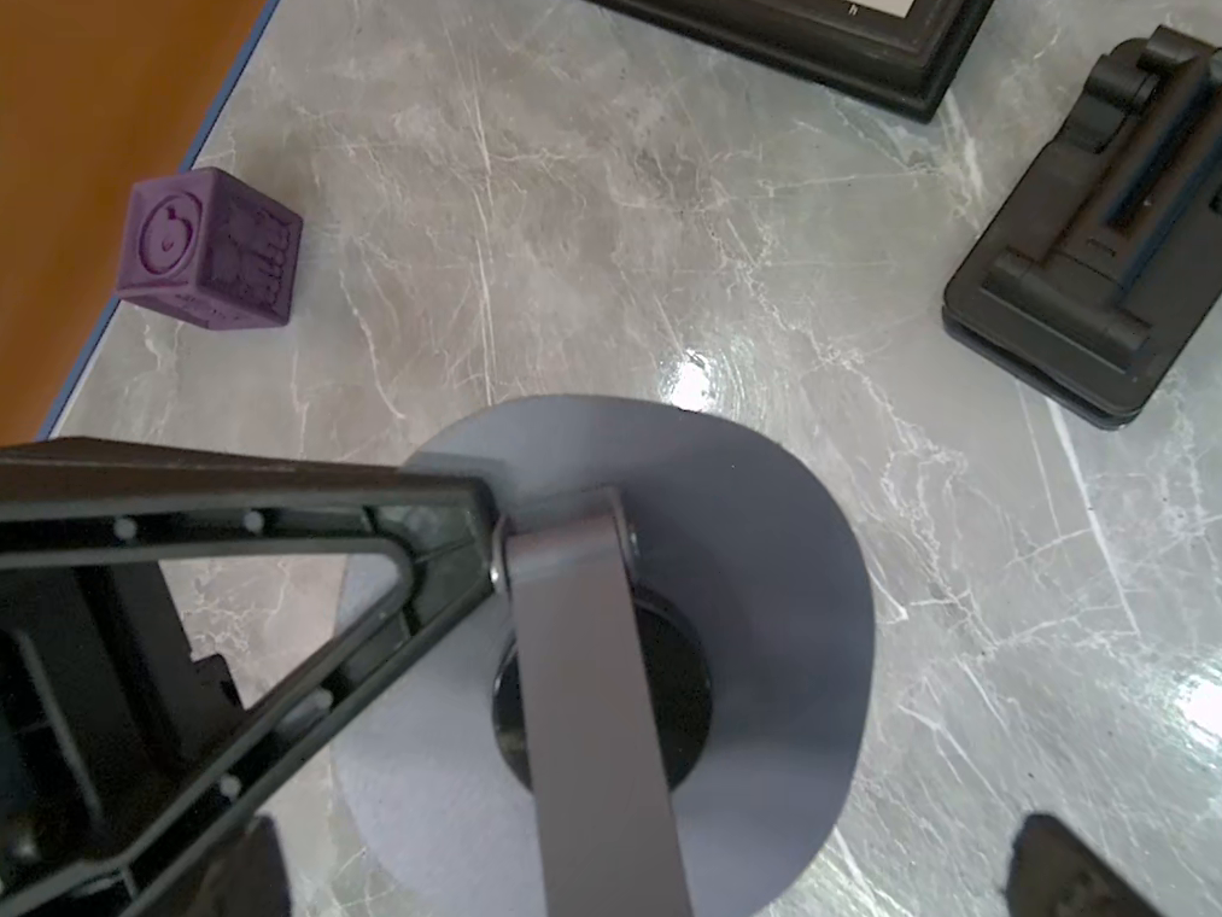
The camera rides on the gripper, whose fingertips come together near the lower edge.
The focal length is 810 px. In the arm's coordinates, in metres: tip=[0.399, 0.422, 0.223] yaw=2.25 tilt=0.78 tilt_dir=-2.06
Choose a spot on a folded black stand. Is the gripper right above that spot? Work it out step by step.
Folded black stand: pixel (1136, 222)
Where the gripper would land: (653, 859)
Error right in the image ~ 0.091 m
Error up in the image ~ 0.135 m
Image right, in the arm's axes = (cos(yaw), sin(yaw)) = (cos(2.25), sin(2.25)) = (-0.628, 0.778)
Image up, in the arm's axes = (-sin(yaw), cos(yaw)) = (-0.778, -0.628)
Move = error right * image right + error up * image up = 0.091 * (-0.628, 0.778) + 0.135 * (-0.778, -0.628) = (-0.162, -0.014) m
New position = tip + move = (0.399, 0.422) + (-0.162, -0.014) = (0.237, 0.408) m
Distance to move = sqrt((-0.162)**2 + (-0.014)**2) = 0.163 m
Lined up (within 0.02 m)? 0.163 >= 0.02, so no
